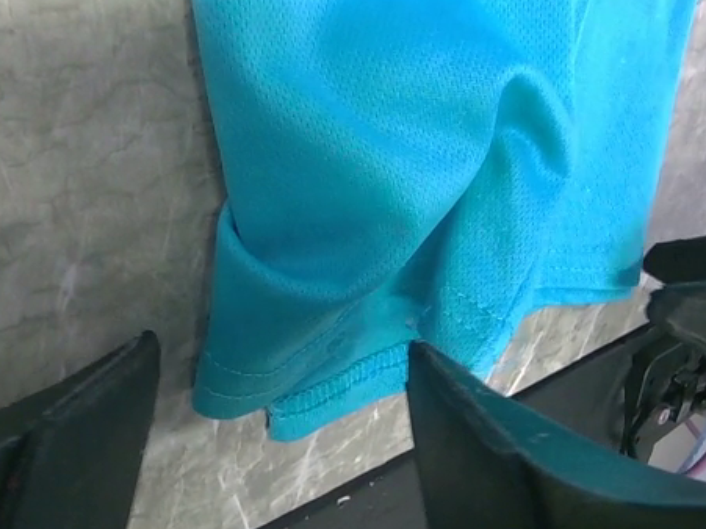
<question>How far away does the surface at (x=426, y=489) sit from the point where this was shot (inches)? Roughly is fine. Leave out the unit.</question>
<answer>5</answer>
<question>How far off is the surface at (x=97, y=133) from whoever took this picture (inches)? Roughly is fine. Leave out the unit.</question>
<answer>5</answer>
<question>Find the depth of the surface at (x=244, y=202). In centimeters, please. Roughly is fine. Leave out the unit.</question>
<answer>14</answer>
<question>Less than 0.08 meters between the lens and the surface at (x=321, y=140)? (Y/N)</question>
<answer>N.</answer>
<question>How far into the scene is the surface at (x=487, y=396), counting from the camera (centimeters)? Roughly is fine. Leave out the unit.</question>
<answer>11</answer>
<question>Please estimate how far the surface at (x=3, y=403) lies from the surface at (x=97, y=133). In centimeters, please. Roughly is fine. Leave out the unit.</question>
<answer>6</answer>
